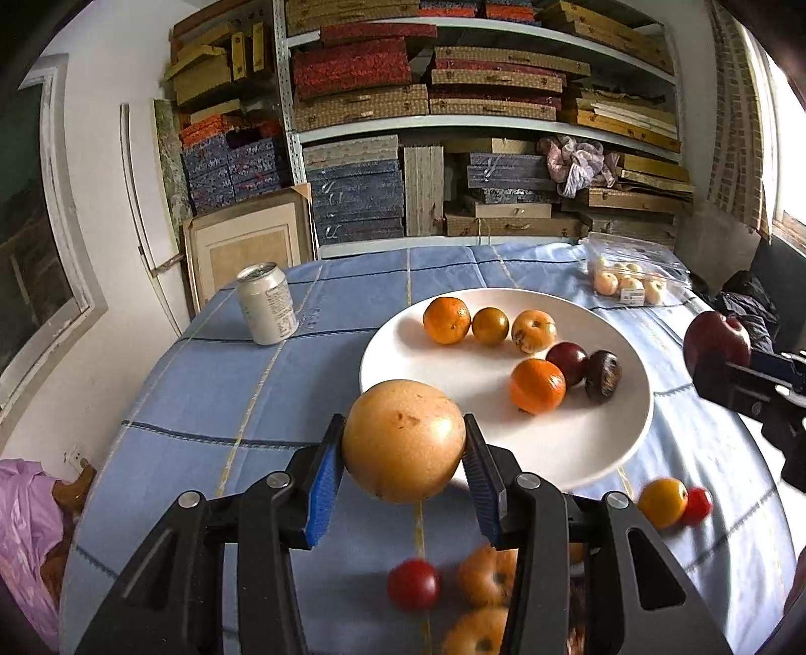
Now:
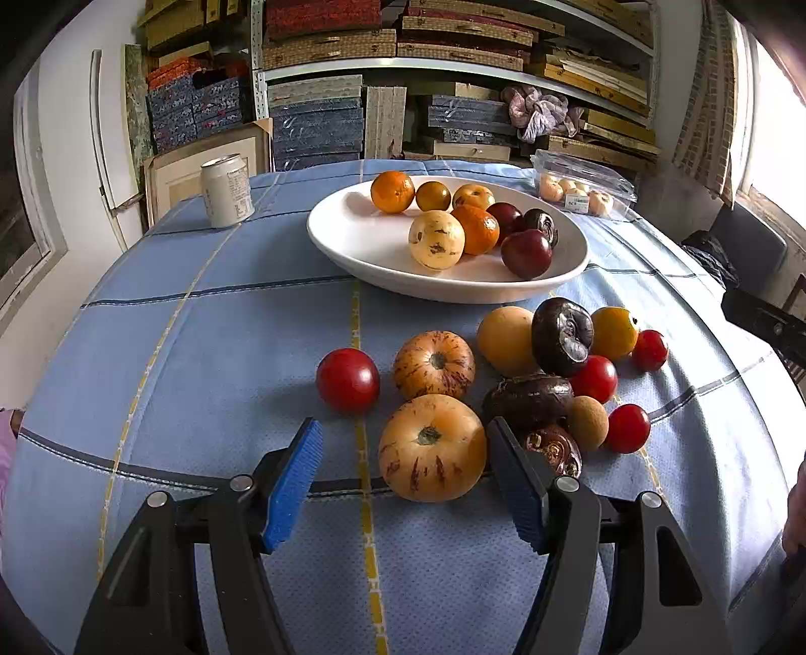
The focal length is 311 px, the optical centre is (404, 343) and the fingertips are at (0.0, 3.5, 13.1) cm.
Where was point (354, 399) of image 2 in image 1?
[420, 602]
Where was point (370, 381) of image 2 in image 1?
[434, 587]
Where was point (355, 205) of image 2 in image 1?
[408, 334]
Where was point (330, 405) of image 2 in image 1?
[398, 604]
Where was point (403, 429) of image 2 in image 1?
[464, 640]
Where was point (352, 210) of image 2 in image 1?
[406, 342]
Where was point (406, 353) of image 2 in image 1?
[470, 572]
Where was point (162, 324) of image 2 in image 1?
[216, 476]
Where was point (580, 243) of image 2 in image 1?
[642, 380]
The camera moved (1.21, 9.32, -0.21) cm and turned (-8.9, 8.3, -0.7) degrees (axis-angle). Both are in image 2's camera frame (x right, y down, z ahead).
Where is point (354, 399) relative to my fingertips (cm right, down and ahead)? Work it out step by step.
In image 1: (420, 602)
Lens distortion: too large to triangulate
Depth ≈ 14.3 cm
Right of the camera = (x − centre x) × depth / focal length = (354 − 404) × 14.3 / 311 = -2.3 cm
Down from the camera = (y − centre y) × depth / focal length = (399 − 343) × 14.3 / 311 = 2.6 cm
Offset = (right, down, depth) − fingertips = (-2.3, 2.6, 14.3) − (0.0, 3.5, 13.1) = (-2.3, -0.9, 1.2) cm
Would closing now pinch that exact spot? maybe
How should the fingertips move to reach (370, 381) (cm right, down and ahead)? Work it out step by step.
In image 1: (434, 587)
Lens distortion: too large to triangulate
Depth ≈ 14.6 cm
Right of the camera = (x − centre x) × depth / focal length = (370 − 404) × 14.6 / 311 = -1.6 cm
Down from the camera = (y − centre y) × depth / focal length = (381 − 343) × 14.6 / 311 = 1.8 cm
Offset = (right, down, depth) − fingertips = (-1.6, 1.8, 14.6) − (0.0, 3.5, 13.1) = (-1.6, -1.7, 1.5) cm
Would closing now pinch that exact spot? no
